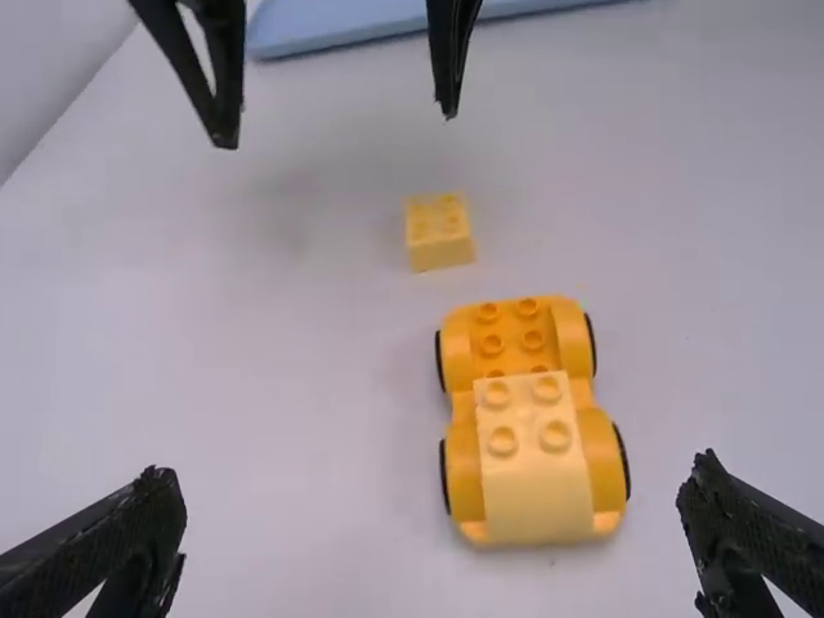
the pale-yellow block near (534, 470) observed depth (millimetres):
151
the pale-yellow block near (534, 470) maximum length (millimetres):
53
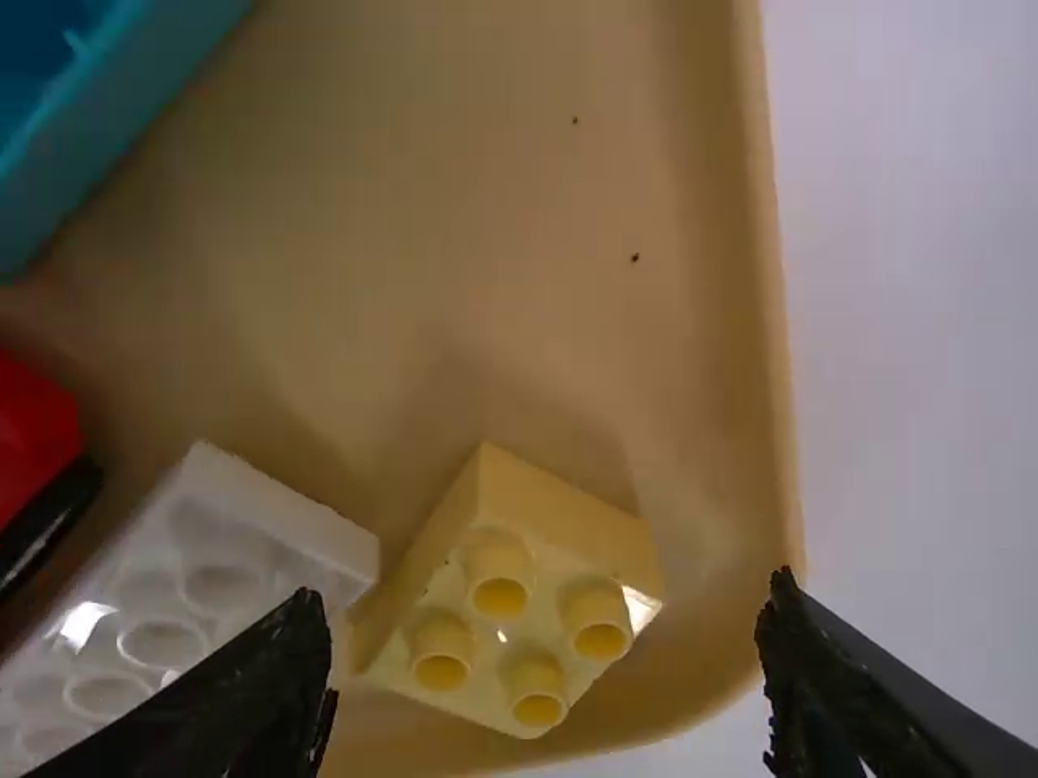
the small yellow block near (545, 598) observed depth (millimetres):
93
